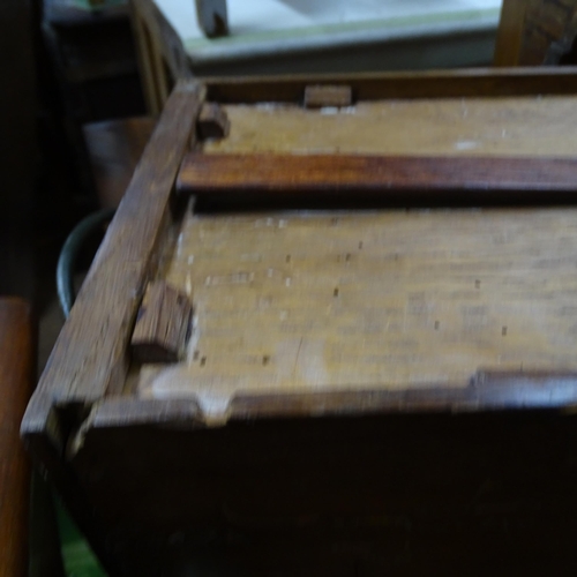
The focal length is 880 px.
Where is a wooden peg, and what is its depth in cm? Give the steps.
Position in the image: (162, 324)
Edge pixels: (154, 361), (170, 286)
Span in pixels = √((170 − 154)² + (361 − 286)²) = 77 px
Physical span ≈ 4.6 cm
Distance from the camera = focal length × physical span ÷ span in pixels = 880 × 4.6 ÷ 77 = 52.6 cm
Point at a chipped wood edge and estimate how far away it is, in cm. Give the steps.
Position in the image: (118, 271)
Edge pixels: (52, 441), (197, 84)
Span in pixels = √((197 − 52)² + (441 − 84)²) = 385 px
Physical span ≈ 23.8 cm
Distance from the camera = focal length × physical span ÷ span in pixels = 880 × 23.8 ÷ 385 = 54.4 cm
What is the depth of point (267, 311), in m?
0.56
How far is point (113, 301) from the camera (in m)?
0.54
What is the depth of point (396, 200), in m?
0.65
